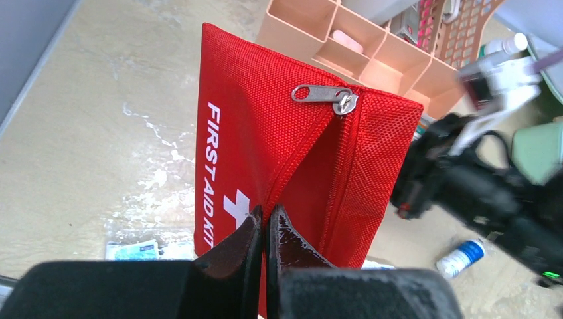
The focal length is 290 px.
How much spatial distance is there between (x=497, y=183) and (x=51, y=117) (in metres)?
0.48

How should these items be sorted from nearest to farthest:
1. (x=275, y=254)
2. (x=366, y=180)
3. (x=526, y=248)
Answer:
(x=275, y=254) → (x=366, y=180) → (x=526, y=248)

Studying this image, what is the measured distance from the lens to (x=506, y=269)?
20.66 inches

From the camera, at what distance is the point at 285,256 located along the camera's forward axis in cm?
8.2

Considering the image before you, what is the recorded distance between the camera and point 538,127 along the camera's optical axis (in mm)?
524

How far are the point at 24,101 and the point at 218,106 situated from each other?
13.48 inches

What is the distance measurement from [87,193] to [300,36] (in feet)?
1.10

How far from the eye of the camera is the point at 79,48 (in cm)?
36.6

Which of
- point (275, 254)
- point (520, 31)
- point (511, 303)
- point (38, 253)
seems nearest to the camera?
point (275, 254)

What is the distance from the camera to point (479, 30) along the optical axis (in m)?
0.45

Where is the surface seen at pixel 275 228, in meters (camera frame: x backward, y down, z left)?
(-0.110, 0.025, 0.004)

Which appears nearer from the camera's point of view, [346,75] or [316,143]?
[316,143]

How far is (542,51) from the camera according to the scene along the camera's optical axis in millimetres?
569

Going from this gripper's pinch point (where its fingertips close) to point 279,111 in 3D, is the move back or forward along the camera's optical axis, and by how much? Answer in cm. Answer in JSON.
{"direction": "back", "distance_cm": 2.7}

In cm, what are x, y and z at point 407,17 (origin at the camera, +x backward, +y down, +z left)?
(-42.5, -21.7, -18.3)

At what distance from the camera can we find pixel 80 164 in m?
0.35

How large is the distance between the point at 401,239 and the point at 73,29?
0.56m

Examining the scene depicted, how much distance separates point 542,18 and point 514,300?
1.855 feet

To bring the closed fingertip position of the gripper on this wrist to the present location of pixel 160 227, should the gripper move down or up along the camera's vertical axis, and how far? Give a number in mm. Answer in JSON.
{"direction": "down", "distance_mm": 60}

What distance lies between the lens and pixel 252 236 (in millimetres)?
99

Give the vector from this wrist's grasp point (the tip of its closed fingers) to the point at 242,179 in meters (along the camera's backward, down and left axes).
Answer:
(-0.006, -0.016, 0.016)

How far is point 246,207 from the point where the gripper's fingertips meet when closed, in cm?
1.7

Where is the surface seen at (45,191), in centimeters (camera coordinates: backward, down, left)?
(-34.0, 3.5, 29.0)

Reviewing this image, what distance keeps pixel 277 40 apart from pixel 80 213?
1.109ft

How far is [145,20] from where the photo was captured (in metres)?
0.39

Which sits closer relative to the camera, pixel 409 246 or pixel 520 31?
pixel 409 246

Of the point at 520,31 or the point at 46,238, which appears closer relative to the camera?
the point at 46,238
